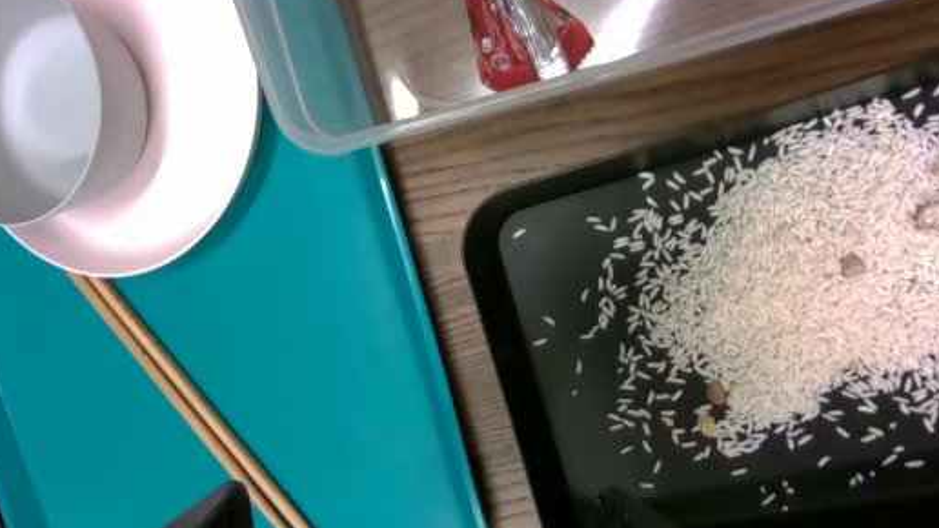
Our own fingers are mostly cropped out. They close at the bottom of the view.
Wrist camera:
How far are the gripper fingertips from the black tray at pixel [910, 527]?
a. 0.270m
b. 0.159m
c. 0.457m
a. 0.270m
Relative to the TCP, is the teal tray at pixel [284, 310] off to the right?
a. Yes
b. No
b. No
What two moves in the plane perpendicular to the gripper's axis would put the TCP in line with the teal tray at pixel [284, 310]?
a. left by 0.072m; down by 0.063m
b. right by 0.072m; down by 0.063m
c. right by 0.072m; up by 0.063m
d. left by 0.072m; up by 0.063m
a. left by 0.072m; down by 0.063m
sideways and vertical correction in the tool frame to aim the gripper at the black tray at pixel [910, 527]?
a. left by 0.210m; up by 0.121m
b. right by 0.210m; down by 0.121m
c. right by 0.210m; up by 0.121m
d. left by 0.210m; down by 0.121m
b. right by 0.210m; down by 0.121m
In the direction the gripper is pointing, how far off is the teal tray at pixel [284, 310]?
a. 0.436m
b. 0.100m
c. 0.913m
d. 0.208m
d. 0.208m
